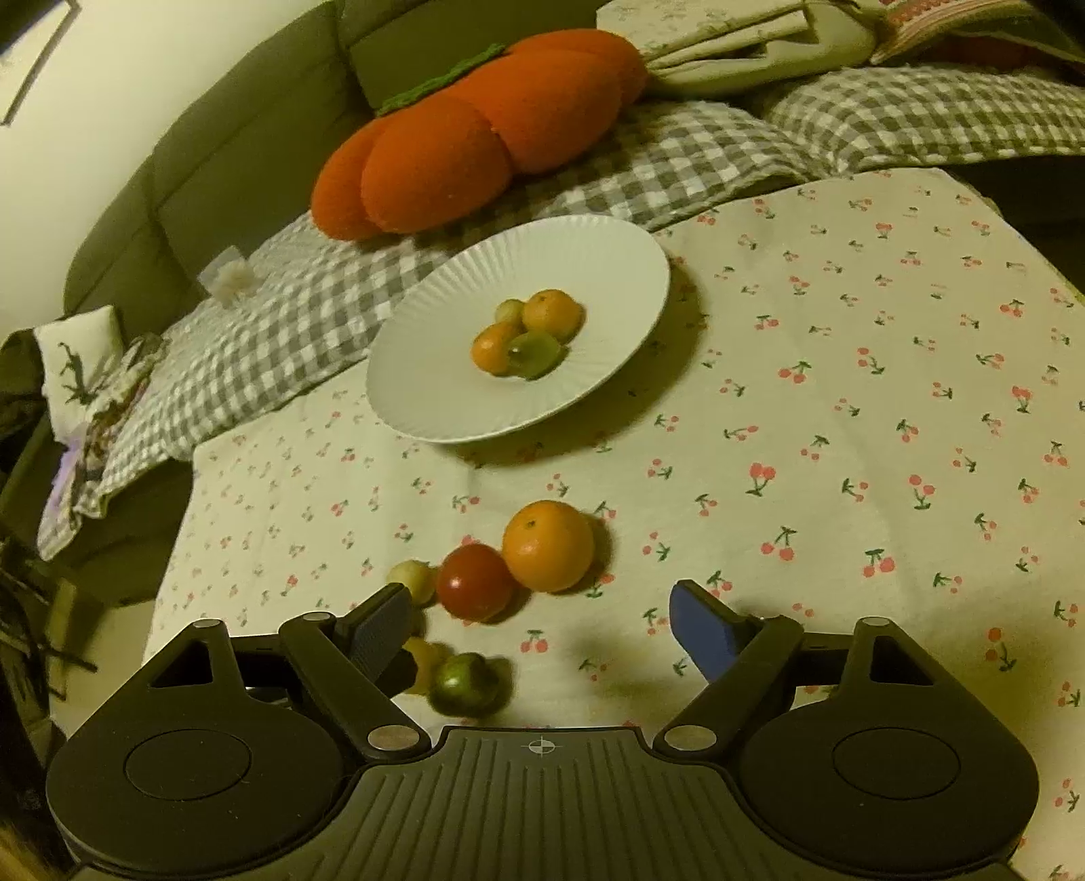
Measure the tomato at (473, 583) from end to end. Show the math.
True span ≈ 3.5 cm
Edge pixels: (451, 553), (496, 615)
Span in pixels = √((496 - 451)² + (615 - 553)²) = 77 px
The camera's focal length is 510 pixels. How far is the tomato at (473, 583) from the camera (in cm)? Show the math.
Depth = focal length × true span / span in pixels = 510 × 3.5 / 77 = 23.2 cm
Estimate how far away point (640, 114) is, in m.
0.404
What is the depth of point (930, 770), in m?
0.040
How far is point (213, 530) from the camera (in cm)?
39.9
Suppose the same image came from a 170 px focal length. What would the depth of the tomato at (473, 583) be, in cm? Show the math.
Depth = focal length × true span / span in pixels = 170 × 3.5 / 77 = 7.7 cm
